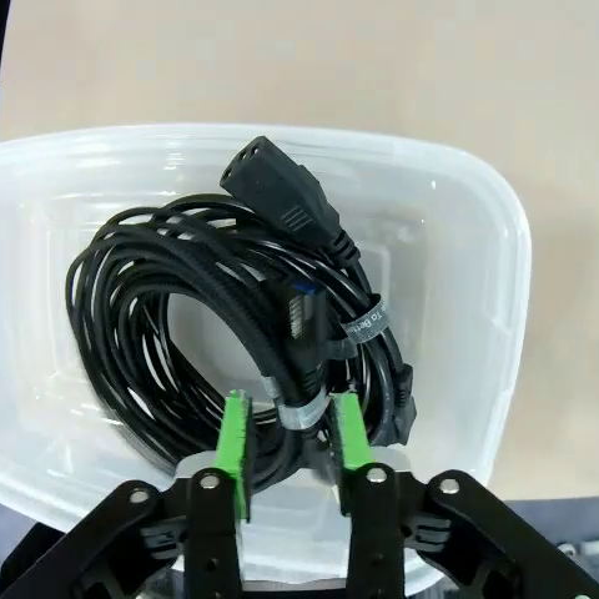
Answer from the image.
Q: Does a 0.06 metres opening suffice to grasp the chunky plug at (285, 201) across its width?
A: yep
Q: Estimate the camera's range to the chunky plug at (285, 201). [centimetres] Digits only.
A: 15.3
